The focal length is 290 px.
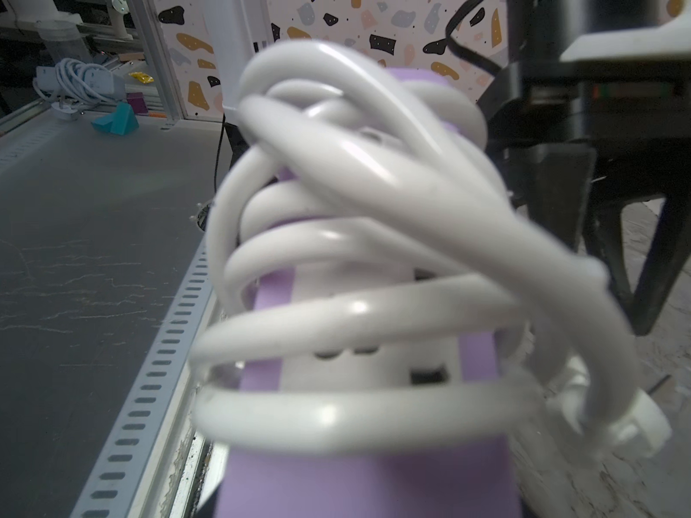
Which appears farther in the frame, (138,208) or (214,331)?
(138,208)

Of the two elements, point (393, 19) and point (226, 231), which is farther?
point (393, 19)

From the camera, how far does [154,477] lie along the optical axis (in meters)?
0.247

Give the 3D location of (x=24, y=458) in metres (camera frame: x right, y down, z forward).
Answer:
(-0.257, 0.150, 0.252)

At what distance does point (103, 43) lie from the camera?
931mm

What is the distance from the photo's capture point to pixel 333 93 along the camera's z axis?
6.1 centimetres

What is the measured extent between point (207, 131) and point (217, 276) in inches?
26.29

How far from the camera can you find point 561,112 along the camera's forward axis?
0.100m

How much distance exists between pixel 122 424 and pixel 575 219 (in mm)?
360

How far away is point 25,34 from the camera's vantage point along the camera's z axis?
908mm

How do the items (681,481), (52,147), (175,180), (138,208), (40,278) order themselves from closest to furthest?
(681,481), (40,278), (138,208), (175,180), (52,147)

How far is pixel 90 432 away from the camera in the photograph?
0.266 m

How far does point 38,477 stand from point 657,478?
538 mm

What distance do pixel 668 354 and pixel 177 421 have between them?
22.54 inches

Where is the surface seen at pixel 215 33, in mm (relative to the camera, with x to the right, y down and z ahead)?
(-127, -208, 294)

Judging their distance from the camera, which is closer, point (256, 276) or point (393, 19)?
point (256, 276)

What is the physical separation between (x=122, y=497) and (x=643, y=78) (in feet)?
1.269

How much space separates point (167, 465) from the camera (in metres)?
0.253

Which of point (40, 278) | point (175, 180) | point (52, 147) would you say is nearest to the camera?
point (40, 278)

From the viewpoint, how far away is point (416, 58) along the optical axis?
1.936 feet

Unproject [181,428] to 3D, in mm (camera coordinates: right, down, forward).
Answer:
(-146, 142, 271)

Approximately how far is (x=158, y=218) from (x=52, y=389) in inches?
9.09

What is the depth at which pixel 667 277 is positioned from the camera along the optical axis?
0.113 metres
